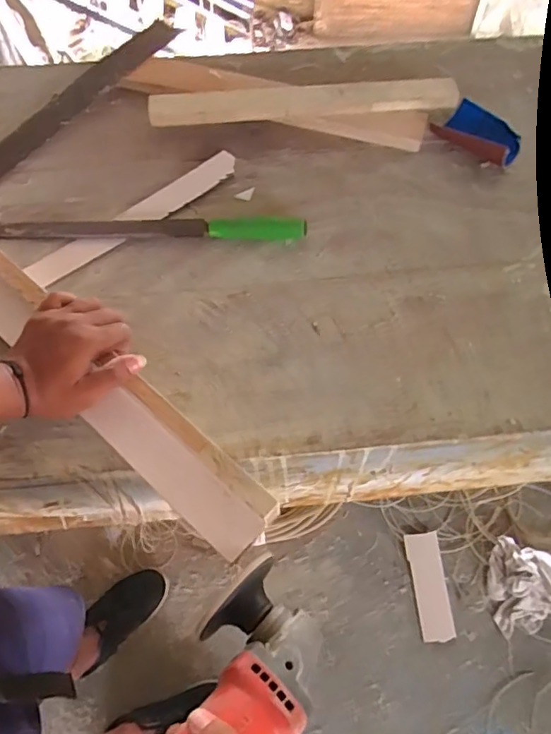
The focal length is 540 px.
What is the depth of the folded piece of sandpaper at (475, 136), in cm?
68.5
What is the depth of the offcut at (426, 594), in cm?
121.9
